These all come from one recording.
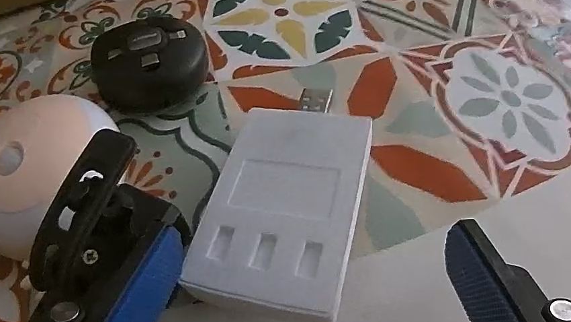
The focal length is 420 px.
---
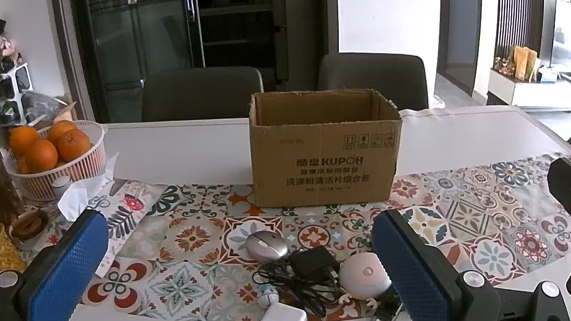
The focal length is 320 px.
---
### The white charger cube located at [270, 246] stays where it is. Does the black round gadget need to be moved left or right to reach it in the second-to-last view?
right

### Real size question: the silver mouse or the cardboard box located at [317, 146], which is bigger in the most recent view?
the cardboard box

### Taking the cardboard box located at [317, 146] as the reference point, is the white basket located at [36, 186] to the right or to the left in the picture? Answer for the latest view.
left

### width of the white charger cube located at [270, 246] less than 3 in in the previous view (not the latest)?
yes

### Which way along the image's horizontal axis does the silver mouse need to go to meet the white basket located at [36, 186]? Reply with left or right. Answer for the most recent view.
left

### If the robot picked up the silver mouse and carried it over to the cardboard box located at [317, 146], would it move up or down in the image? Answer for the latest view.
up

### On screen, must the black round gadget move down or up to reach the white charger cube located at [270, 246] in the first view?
down

